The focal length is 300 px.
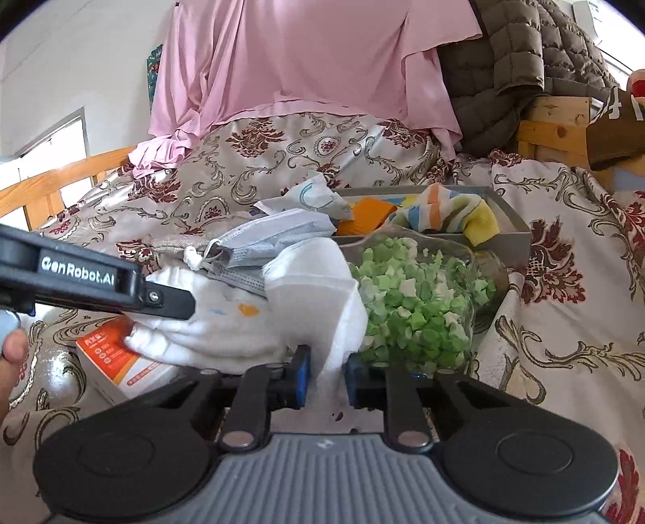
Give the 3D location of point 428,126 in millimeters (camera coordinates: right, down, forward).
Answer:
(257, -388, 653)

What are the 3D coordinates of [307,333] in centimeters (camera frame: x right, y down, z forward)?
(-0.8, 2.3, 13.0)

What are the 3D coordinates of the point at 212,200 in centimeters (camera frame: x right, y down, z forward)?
(-22.4, -15.7, 54.6)

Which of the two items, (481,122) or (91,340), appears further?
(481,122)

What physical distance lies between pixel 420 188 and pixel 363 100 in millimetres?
619

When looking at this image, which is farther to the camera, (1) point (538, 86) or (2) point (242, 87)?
(2) point (242, 87)

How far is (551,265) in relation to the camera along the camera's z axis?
0.258 metres

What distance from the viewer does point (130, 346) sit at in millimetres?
160

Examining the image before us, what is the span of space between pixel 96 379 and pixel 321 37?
3.759 ft

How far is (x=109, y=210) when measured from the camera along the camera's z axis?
0.430m

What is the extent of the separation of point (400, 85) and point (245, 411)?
1.044 meters

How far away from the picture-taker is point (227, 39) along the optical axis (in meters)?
0.807

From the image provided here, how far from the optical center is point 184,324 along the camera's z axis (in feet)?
0.556

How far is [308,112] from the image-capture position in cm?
70.7

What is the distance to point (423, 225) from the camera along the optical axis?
254mm

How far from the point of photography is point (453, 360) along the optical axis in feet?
0.550

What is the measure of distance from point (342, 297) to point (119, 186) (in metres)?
0.668

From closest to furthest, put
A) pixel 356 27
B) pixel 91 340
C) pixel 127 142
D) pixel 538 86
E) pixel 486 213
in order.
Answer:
1. pixel 91 340
2. pixel 486 213
3. pixel 538 86
4. pixel 356 27
5. pixel 127 142

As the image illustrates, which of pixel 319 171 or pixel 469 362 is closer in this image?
pixel 469 362

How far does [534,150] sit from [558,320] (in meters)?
0.538

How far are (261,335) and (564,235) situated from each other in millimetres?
327

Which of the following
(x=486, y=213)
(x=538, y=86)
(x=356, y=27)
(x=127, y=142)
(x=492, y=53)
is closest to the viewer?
(x=486, y=213)

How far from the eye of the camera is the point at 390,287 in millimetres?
206
